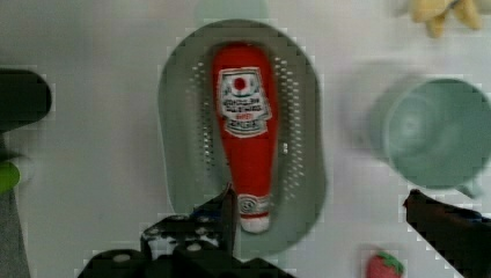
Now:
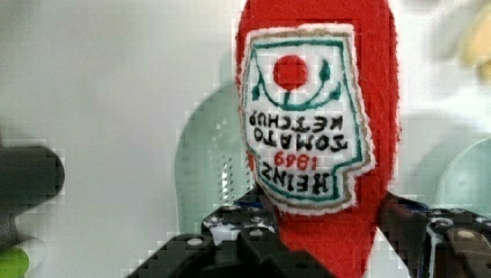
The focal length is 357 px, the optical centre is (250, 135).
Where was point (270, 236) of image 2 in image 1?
on the gripper
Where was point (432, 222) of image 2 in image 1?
on the gripper
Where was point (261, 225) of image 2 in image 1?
on the gripper
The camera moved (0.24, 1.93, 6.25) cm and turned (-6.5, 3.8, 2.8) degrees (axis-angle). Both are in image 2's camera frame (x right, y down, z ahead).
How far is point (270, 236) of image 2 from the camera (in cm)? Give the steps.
Same point in image 1: it moves with the camera, so can't triangulate
Estimated depth: about 10.9 cm
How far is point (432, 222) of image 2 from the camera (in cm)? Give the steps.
Same point in image 1: it moves with the camera, so can't triangulate
Estimated depth: about 12.3 cm
